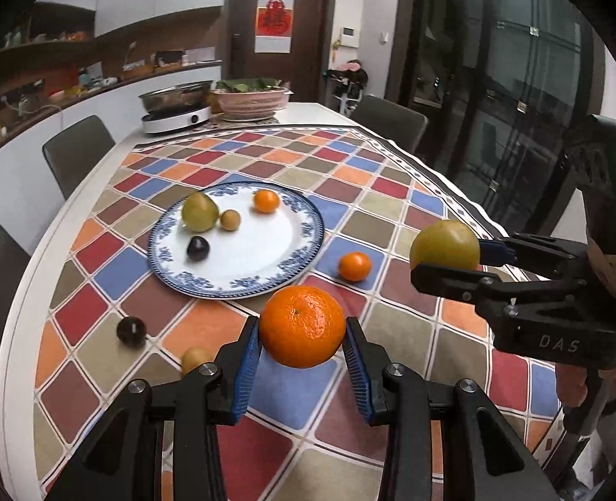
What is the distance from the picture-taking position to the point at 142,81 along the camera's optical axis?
1.20 m

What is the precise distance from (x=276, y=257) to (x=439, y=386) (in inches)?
8.75

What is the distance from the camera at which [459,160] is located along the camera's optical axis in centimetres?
127.0

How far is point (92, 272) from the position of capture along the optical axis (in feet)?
0.74

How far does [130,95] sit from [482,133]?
2.37 meters

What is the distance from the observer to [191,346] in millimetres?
187

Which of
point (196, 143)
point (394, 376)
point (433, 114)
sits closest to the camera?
point (394, 376)

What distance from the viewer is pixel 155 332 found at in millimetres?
189

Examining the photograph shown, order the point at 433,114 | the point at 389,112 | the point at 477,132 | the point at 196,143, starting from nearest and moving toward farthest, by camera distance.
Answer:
1. the point at 196,143
2. the point at 389,112
3. the point at 477,132
4. the point at 433,114

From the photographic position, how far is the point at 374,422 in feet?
0.20

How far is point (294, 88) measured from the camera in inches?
81.54

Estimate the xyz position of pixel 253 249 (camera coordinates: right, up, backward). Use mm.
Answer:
(-62, 2, -278)

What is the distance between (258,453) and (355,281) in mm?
190

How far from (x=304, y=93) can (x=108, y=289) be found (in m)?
2.52

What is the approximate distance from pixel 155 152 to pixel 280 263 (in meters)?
0.52

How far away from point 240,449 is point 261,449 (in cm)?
1.5

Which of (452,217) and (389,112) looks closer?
(452,217)

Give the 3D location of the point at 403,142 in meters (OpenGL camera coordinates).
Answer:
(0.306, 0.347, -0.698)

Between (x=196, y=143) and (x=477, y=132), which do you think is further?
(x=477, y=132)

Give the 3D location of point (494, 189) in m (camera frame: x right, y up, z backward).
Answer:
(1.052, 0.357, -1.080)

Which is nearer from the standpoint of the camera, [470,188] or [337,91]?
[470,188]

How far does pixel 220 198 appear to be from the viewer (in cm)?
34.5

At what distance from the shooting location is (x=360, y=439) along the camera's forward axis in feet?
0.47
